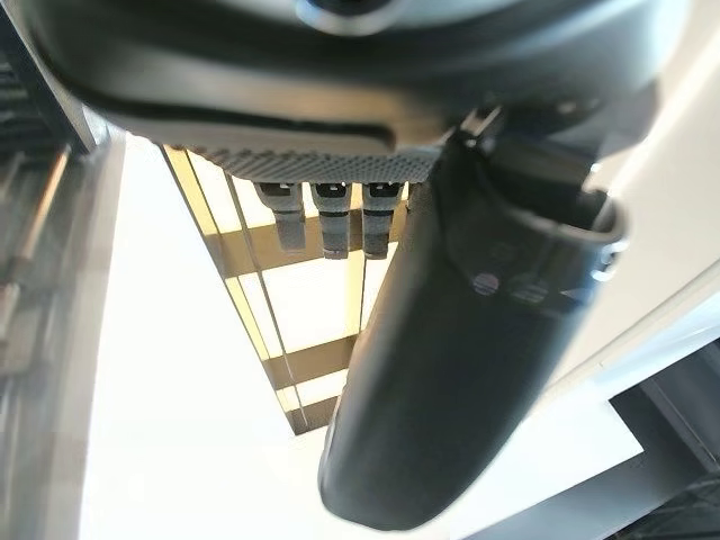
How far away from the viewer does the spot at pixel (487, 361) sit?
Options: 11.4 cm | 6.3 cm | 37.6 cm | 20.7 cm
6.3 cm
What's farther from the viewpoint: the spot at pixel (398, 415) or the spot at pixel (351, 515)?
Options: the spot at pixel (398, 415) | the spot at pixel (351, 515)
the spot at pixel (351, 515)
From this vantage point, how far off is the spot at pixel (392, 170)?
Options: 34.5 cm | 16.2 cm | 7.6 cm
7.6 cm
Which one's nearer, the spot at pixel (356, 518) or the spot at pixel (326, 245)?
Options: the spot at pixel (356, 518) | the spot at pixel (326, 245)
the spot at pixel (356, 518)
